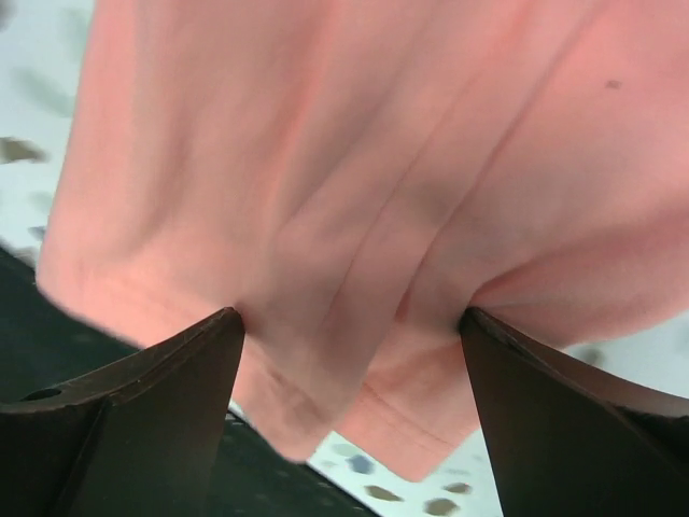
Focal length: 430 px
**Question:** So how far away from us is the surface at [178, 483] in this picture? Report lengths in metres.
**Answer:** Approx. 0.095 m

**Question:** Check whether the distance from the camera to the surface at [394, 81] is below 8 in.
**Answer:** Yes

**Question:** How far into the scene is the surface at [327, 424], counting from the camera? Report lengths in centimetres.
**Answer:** Approx. 15.9 cm

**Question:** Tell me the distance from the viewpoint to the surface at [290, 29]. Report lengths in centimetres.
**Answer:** Approx. 10.8 cm

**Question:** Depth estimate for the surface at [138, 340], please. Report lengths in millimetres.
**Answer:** Approx. 163 mm

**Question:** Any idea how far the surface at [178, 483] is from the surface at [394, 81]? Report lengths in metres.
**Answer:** Approx. 0.110 m

